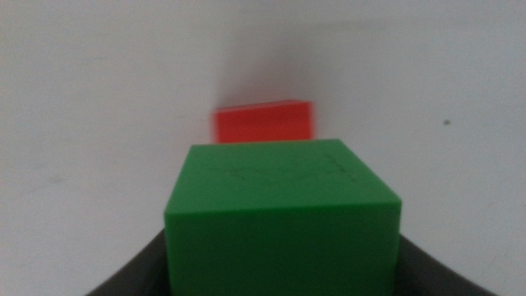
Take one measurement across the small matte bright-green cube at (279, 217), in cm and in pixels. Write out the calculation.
Real size ≈ 5.7 cm
Opposite edges: (164, 217), (399, 217)
Size in the image = 399 − 164 = 235 px
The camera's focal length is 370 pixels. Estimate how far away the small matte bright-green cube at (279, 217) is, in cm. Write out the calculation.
Depth = focal length × real size / size in the image = 370 × 5.7 / 235 = 9.0 cm
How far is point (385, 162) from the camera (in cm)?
24.1
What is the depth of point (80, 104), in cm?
21.7
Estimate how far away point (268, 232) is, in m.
0.088
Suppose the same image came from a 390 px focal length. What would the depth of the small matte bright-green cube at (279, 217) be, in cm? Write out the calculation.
Depth = focal length × real size / size in the image = 390 × 5.7 / 235 = 9.5 cm
